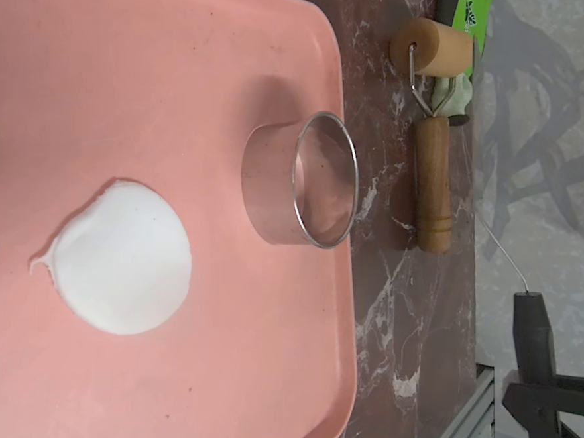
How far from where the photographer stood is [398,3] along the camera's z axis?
42.2 centimetres

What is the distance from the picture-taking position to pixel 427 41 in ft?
1.283

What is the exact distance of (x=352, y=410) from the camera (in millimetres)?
367

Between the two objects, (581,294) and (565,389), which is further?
(581,294)

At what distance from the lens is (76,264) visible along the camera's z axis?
16.1cm

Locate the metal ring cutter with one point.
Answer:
(272, 184)

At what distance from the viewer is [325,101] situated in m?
0.315

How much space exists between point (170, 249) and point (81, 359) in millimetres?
60

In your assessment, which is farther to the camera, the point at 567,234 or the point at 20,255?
the point at 567,234

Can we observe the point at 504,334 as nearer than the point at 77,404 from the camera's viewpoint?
No

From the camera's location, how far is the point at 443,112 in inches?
18.77

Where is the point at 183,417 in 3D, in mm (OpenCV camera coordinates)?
(-55, 93, 213)

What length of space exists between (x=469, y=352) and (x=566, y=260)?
0.160 meters

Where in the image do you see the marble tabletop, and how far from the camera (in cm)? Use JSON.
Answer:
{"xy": [415, 321], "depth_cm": 46.8}

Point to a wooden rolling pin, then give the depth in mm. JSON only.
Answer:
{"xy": [431, 169], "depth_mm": 442}

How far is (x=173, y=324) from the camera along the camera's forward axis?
0.681ft

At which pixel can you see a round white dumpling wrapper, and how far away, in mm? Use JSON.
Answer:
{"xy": [122, 258], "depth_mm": 178}

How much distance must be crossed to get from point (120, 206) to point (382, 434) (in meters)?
0.331

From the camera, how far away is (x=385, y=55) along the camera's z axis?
15.86 inches

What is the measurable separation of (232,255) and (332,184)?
0.081 m

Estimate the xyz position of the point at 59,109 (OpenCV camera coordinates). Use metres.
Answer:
(-0.090, -0.040, 0.159)
